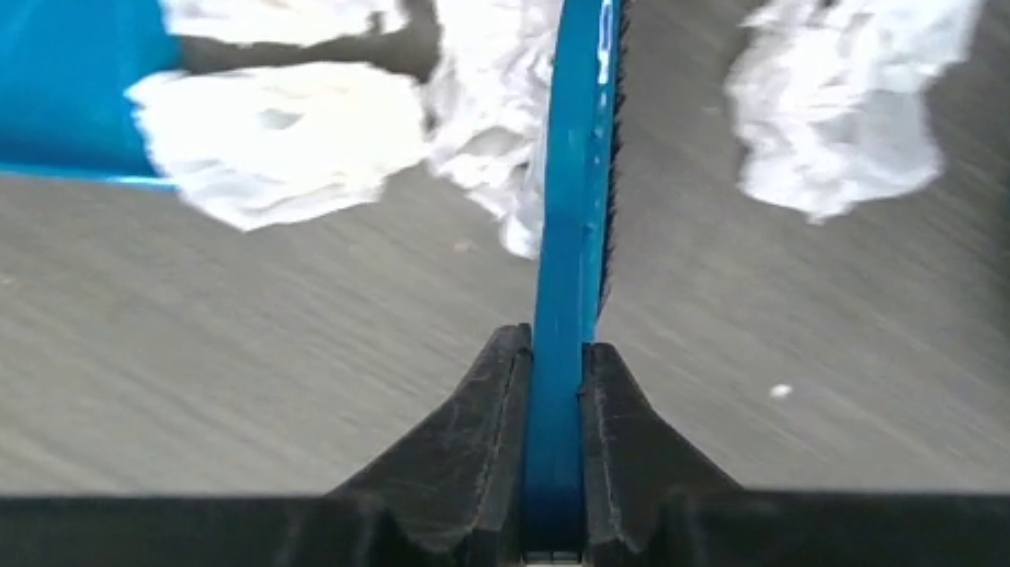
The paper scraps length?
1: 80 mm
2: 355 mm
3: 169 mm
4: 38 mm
1
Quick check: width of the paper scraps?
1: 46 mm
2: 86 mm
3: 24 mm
1
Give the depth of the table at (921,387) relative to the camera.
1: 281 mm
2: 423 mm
1
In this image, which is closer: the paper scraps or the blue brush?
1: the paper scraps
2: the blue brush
2
